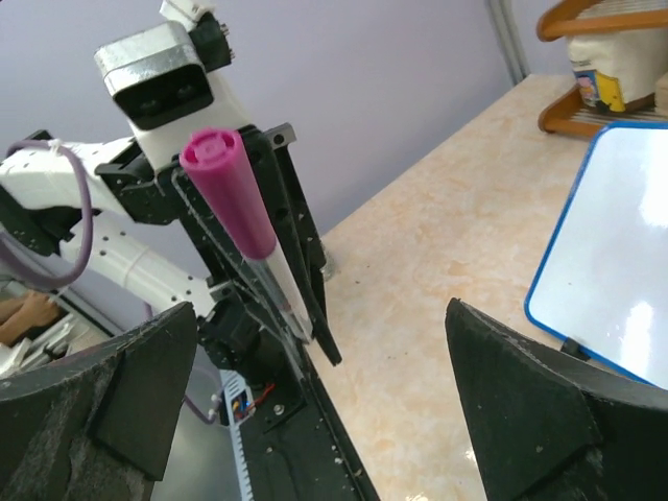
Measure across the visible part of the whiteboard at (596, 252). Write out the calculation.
True size: about 21.1 cm
Endpoints: (596, 137), (596, 357)
Size in pixels = 357 - 137 = 220 px
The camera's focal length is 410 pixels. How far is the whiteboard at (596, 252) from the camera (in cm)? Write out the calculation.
Depth = focal length * true size / size in pixels = 410 * 21.1 / 220 = 39.3 cm
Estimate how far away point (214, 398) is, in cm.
63.4
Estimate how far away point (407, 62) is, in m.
0.82
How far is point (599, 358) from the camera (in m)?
0.36
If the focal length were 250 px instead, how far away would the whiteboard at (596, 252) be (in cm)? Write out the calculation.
Depth = focal length * true size / size in pixels = 250 * 21.1 / 220 = 24.0 cm
